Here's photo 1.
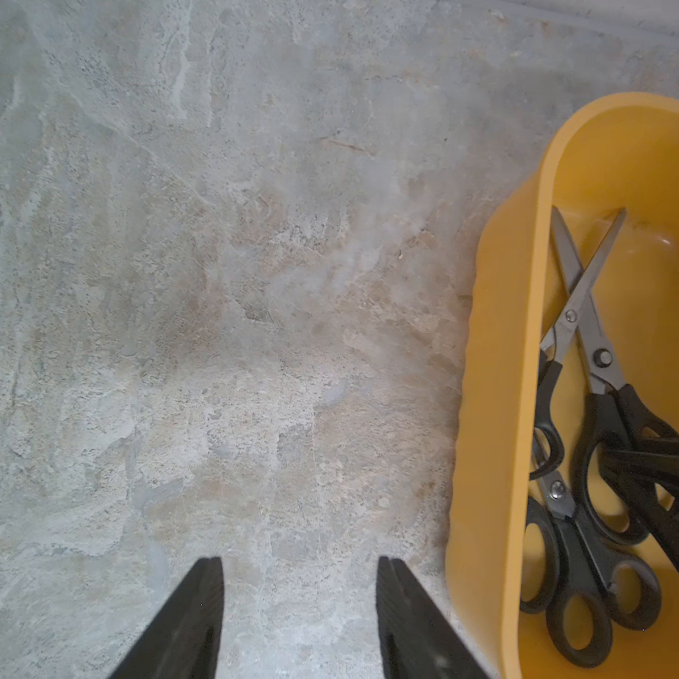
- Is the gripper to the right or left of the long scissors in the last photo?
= left
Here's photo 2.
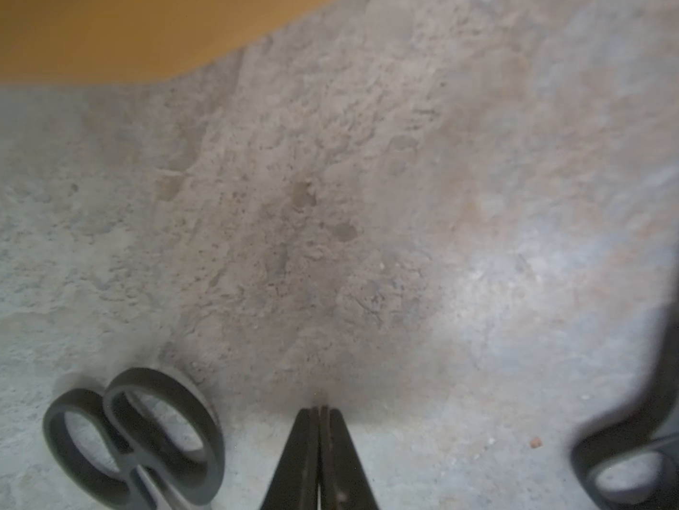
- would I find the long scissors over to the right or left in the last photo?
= left
